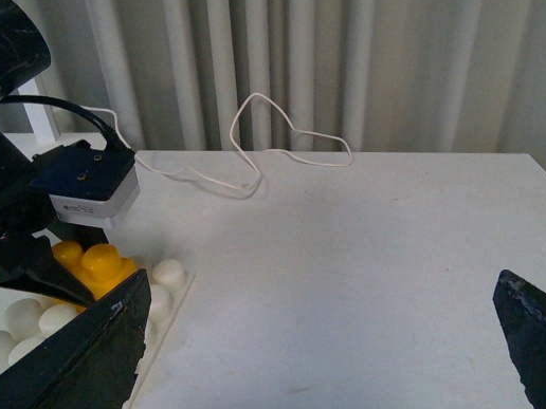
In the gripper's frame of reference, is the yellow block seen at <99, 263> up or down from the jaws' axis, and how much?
0.128m down.
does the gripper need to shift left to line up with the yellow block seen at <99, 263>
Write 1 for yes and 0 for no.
1
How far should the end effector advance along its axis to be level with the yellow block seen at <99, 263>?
0.155m.
